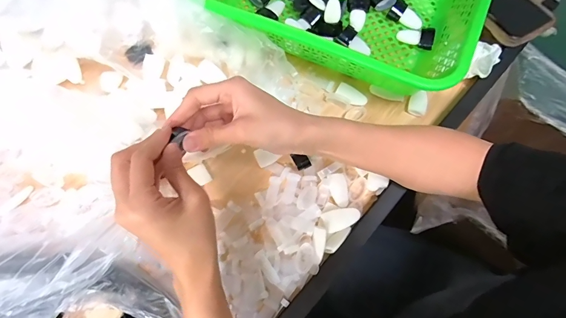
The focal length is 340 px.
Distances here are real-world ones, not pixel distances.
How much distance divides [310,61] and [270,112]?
0.196 m

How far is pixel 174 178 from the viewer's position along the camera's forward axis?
0.296m

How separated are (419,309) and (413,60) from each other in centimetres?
32.8

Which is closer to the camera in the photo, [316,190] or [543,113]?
[316,190]

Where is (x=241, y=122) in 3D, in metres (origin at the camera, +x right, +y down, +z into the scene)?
(-0.037, -0.033, 0.307)

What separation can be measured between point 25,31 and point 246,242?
0.364m

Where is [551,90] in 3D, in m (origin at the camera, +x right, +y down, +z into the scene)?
(0.448, -0.114, 0.585)

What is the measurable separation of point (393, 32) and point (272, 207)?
0.312 meters

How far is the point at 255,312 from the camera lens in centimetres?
36.6

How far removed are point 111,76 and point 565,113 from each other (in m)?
0.704

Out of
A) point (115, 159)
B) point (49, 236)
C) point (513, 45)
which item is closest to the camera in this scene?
point (115, 159)

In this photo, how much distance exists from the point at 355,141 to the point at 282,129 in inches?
3.06

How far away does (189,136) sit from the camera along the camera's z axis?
0.311 meters

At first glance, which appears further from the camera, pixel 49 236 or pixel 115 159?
pixel 49 236

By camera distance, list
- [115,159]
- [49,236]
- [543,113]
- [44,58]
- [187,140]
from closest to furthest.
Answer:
[115,159], [187,140], [49,236], [44,58], [543,113]

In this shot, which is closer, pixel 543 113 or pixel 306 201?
pixel 306 201

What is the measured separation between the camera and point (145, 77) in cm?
45.2

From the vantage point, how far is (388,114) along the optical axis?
0.466m

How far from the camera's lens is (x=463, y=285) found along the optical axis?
0.451m

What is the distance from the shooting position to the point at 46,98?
17.29 inches

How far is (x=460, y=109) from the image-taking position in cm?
48.4

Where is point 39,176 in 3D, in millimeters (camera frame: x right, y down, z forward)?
(-293, 22, 404)

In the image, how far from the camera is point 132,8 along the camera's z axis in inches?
17.17
